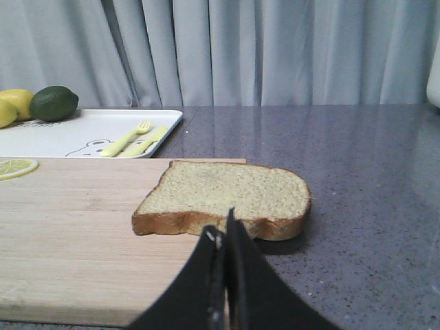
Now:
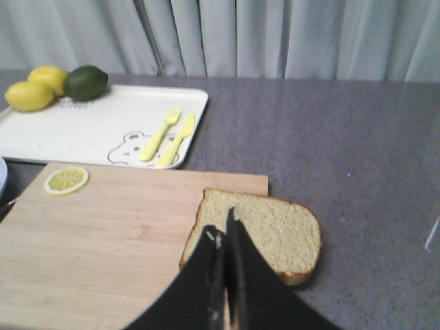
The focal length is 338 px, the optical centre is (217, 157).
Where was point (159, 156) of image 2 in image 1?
[123, 153]
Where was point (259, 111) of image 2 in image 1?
[236, 125]
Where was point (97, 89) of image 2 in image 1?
[65, 109]
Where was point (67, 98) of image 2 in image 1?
[32, 121]
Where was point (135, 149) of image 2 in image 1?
[97, 151]
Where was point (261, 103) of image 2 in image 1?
[238, 120]
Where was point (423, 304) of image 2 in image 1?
out of view
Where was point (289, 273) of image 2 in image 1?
[273, 219]
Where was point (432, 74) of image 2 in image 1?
[406, 95]
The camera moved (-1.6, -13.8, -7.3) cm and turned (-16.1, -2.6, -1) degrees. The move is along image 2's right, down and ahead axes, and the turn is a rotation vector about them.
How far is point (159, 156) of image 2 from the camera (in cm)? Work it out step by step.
In image 1: (123, 153)
Lens distortion: small
Without the rotation = (123, 153) rotated by (16.1, 2.6, 1) degrees = (137, 54)
Disparity in y = 54 - 156 = -102 px
Pixels from centre = 54 - 157 = -103 px
Depth = (focal length * move down - pixels from centre * move ahead) / disparity = (338 * (-13.8) - (-103) * (-7.3)) / (-102) = (-4664.4 - 751.9) / (-102) = -5416.3 / (-102) = 53.1 cm
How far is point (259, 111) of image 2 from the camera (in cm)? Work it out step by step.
In image 1: (236, 125)
Lens distortion: small
Without the rotation = (236, 125) rotated by (16.1, 2.6, 1) degrees = (255, 24)
Disparity in y = 24 - 111 = -87 px
Pixels from centre = 24 - 157 = -133 px
Depth = (focal length * move down - pixels from centre * move ahead) / disparity = (338 * (-13.8) - (-133) * (-7.3)) / (-87) = (-4664.4 - 970.9) / (-87) = -5635.3 / (-87) = 64.8 cm
